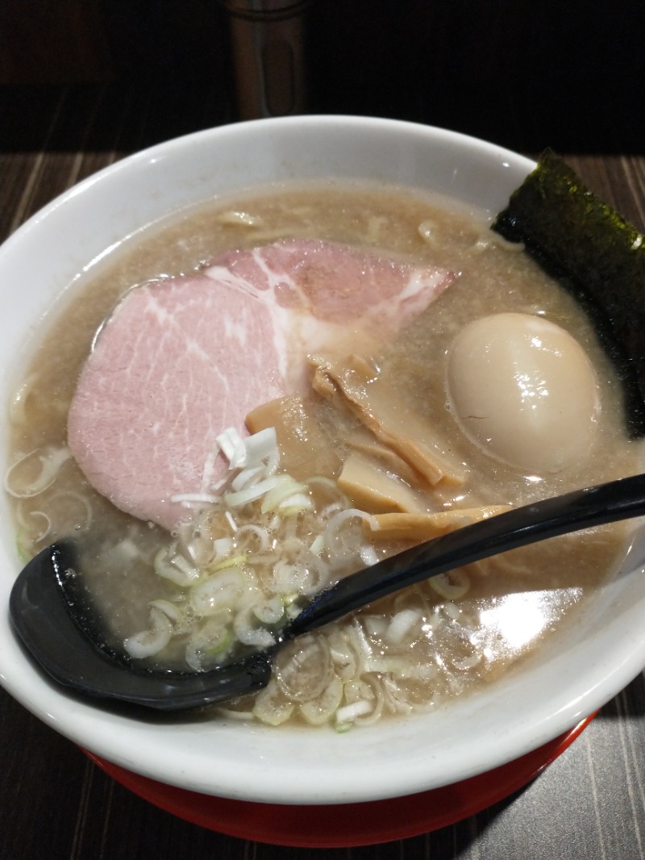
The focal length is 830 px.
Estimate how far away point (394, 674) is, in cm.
22.1
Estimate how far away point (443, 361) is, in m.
0.272
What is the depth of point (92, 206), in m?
0.290
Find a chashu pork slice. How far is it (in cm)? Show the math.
Pixel: (222, 361)
Endpoints: (76, 458), (385, 257)
Size in the image = √((385 − 76)² + (458 − 257)²) = 369 px
Physical size ≈ 12.2 cm
Depth = focal length × physical size / size in the image = 830 × 12.2 / 369 = 27.4 cm
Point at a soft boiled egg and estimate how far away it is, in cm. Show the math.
Pixel: (523, 390)
Endpoints: (468, 325), (580, 457)
Size in the image = √((580 − 468)² + (457 − 325)²) = 173 px
Physical size ≈ 5.2 cm
Depth = focal length × physical size / size in the image = 830 × 5.2 / 173 = 24.9 cm
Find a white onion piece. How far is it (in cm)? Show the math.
Pixel: (218, 591)
Endpoints: (192, 607), (243, 575)
Size in the image = √((243 − 192)² + (607 − 575)²) = 60 px
Physical size ≈ 1.7 cm
Depth = focal length × physical size / size in the image = 830 × 1.7 / 60 = 23.5 cm
